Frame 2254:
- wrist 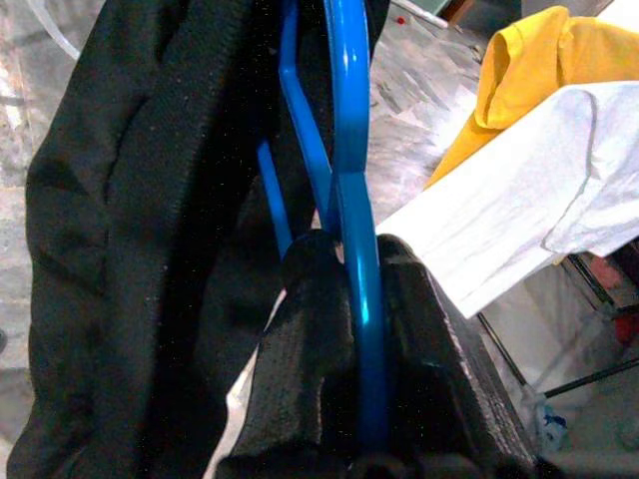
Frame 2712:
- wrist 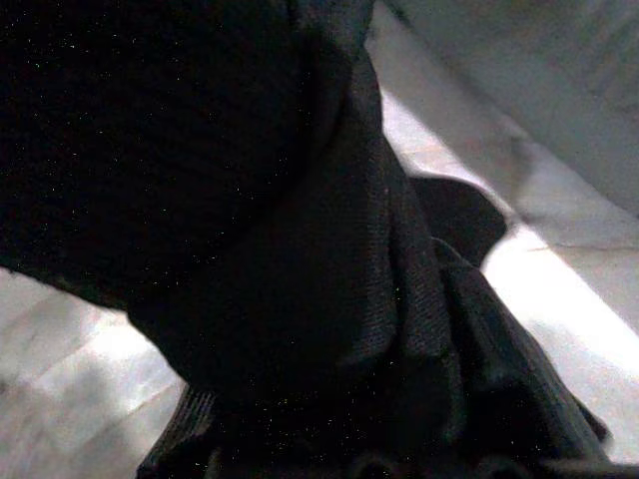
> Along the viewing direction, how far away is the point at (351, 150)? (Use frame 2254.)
7 cm
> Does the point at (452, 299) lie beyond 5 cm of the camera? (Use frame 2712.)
yes
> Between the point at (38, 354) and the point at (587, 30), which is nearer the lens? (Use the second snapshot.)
the point at (587, 30)
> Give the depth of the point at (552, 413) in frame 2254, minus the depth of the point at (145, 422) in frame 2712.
44 cm
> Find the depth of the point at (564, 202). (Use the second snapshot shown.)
64 cm
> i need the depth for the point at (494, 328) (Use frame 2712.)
6 cm
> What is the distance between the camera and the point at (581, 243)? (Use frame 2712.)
61 cm
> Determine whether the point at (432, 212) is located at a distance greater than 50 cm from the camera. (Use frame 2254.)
yes
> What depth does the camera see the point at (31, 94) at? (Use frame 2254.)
88 cm
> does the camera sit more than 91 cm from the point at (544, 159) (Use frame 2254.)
no
